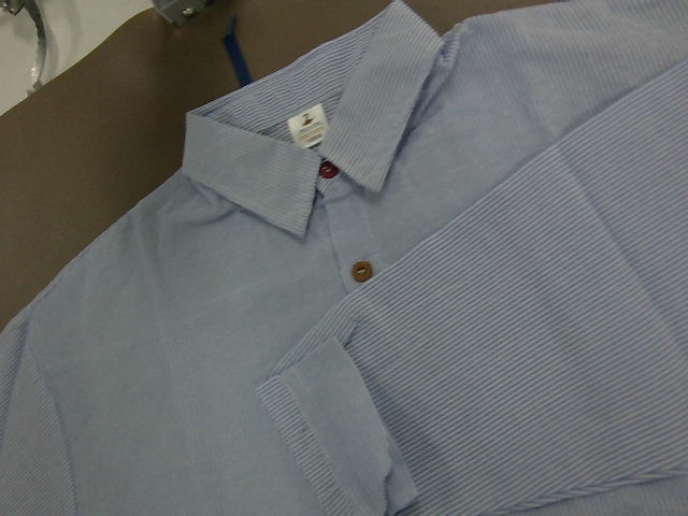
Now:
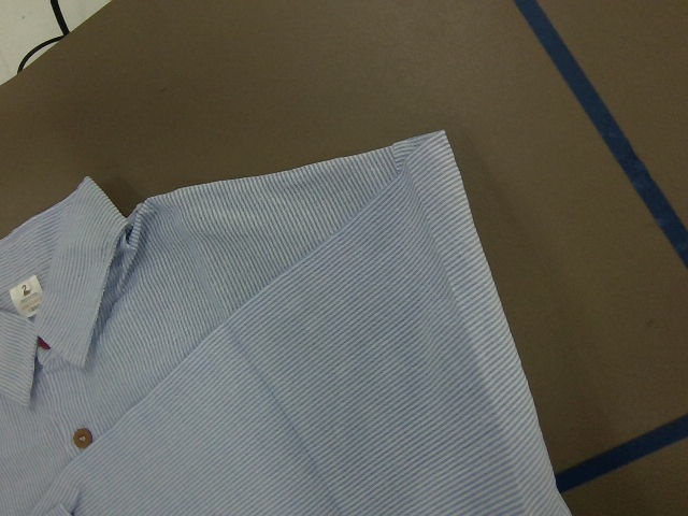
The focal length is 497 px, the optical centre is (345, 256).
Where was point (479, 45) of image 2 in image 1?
out of view
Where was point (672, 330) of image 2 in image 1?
out of view
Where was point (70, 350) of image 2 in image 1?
[364, 174]
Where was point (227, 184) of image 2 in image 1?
[558, 5]
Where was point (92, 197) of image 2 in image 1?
[406, 15]
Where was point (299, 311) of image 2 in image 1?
[648, 134]
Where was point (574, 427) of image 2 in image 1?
out of view
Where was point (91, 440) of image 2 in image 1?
[372, 273]
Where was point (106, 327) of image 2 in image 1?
[404, 153]
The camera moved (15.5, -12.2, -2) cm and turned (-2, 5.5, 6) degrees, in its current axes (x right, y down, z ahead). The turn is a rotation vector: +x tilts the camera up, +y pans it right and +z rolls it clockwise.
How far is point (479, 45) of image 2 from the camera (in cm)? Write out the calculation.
Match in image 1: out of view, so can't triangulate
Estimated depth: about 28.2 cm
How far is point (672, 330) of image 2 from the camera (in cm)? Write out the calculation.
Match in image 1: out of view, so can't triangulate
Estimated depth: about 25.2 cm
